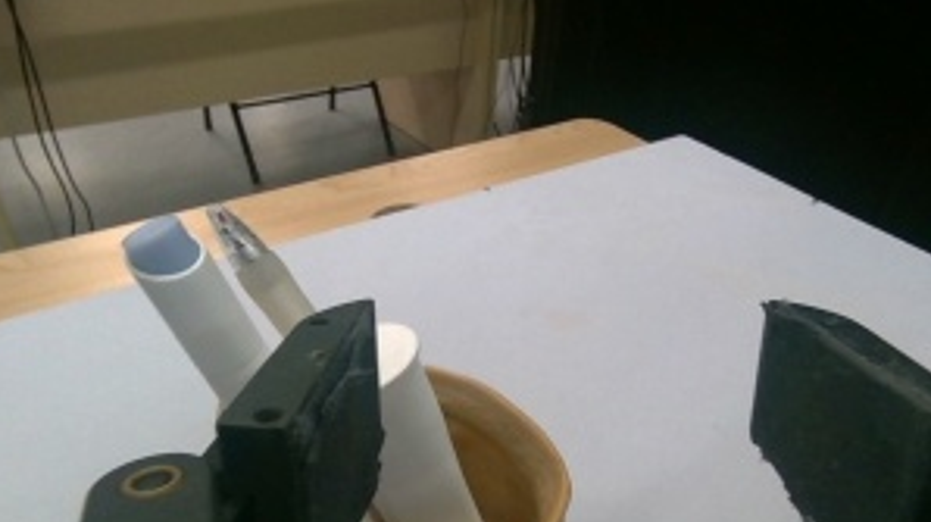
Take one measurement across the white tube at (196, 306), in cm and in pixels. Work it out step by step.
Physical size ≈ 1.2 cm
Edge pixels: (170, 324), (227, 285)
Size in pixels = √((227 - 170)² + (324 - 285)²) = 69 px
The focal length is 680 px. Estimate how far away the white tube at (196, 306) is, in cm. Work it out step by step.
Distance from the camera = focal length · physical size / size in pixels = 680 · 1.2 / 69 = 11.8 cm
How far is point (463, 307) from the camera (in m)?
0.350
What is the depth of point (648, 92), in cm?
129.5
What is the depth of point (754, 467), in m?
0.279
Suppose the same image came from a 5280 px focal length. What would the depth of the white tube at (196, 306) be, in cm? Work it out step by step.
Distance from the camera = focal length · physical size / size in pixels = 5280 · 1.2 / 69 = 91.8 cm
